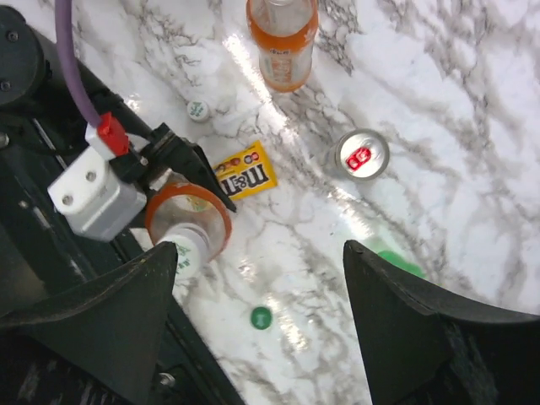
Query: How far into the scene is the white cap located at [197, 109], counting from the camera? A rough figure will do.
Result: 452 millimeters.
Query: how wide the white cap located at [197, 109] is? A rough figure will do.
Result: 30 millimeters.
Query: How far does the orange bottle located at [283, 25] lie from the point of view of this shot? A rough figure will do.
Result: 264 millimeters.
